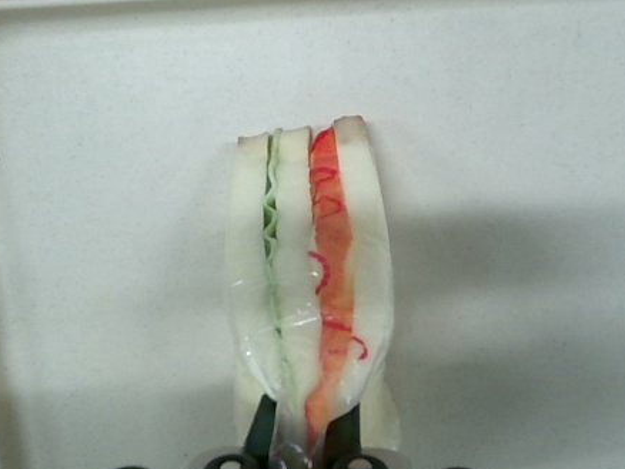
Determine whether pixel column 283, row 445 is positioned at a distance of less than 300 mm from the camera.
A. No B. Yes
B
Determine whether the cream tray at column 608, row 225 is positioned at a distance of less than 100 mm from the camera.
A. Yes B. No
B
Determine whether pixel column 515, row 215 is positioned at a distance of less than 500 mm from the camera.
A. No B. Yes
B
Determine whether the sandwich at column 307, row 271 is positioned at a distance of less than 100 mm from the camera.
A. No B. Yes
A
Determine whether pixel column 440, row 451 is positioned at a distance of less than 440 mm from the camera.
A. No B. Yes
B
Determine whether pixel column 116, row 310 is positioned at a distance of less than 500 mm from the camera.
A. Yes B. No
A
